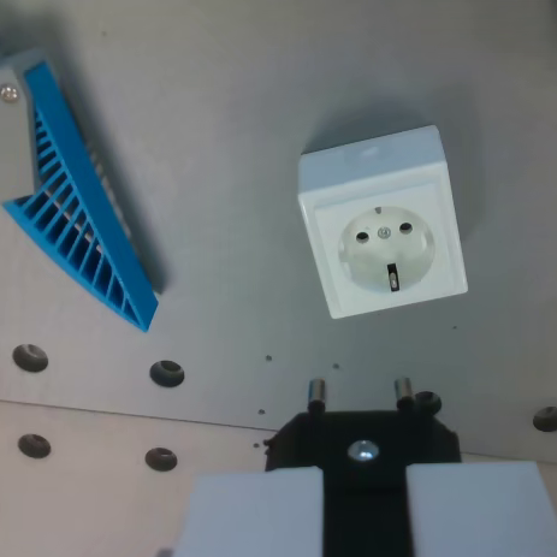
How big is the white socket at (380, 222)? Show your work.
Physical span ≈ 7.4 cm
Edges: (364, 140), (397, 304)
Span in the image = √((397 - 364)² + (304 - 140)²) = 167 px
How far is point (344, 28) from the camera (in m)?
0.304
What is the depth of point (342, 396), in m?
0.396
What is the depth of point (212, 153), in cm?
32.9
